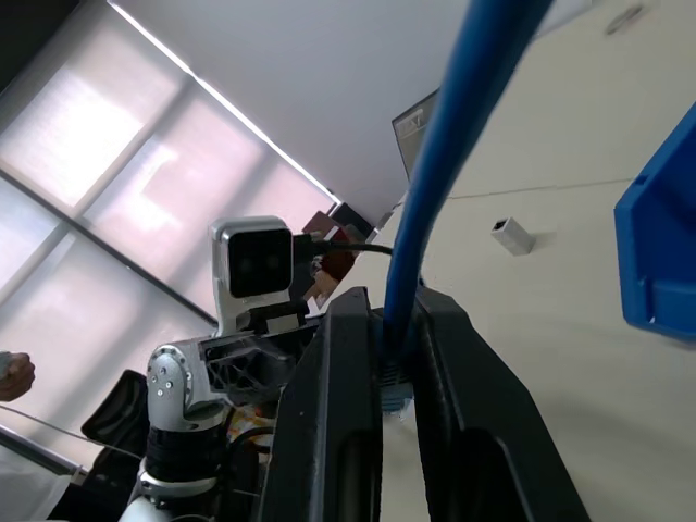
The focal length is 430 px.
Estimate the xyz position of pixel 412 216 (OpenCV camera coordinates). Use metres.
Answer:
(0.010, -0.007, 0.061)

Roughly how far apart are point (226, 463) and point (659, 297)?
0.30 m

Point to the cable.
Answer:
(458, 132)

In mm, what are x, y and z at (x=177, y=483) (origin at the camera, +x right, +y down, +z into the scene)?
(-117, 155, 300)

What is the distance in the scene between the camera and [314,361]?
2.72 inches

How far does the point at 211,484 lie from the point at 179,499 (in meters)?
0.02

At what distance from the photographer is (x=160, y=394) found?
298 mm

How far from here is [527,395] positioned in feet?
0.21

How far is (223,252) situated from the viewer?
240 mm

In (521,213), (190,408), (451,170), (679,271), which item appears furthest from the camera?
(521,213)

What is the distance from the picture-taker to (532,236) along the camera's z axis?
382mm

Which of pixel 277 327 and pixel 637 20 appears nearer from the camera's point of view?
pixel 277 327

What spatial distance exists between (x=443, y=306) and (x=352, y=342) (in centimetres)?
2.1

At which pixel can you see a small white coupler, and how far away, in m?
(510, 235), 0.372 m

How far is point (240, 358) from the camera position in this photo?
0.705 feet

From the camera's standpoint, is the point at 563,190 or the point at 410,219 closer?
the point at 410,219

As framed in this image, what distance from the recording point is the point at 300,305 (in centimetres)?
26.1

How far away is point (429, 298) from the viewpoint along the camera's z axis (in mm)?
84
